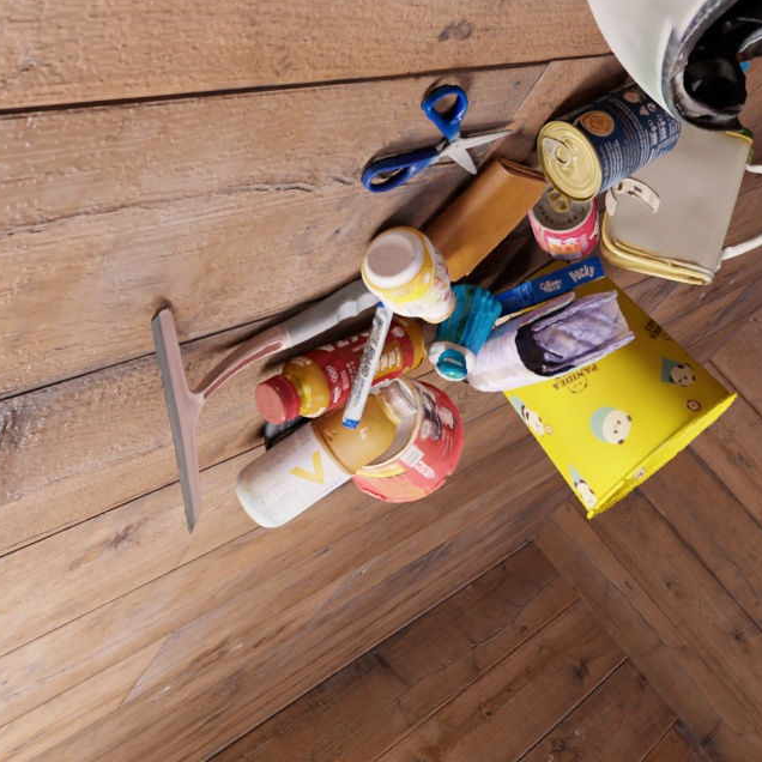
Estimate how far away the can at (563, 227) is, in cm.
107.8
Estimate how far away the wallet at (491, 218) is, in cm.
98.5
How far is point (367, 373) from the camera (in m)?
0.97
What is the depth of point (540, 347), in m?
1.11
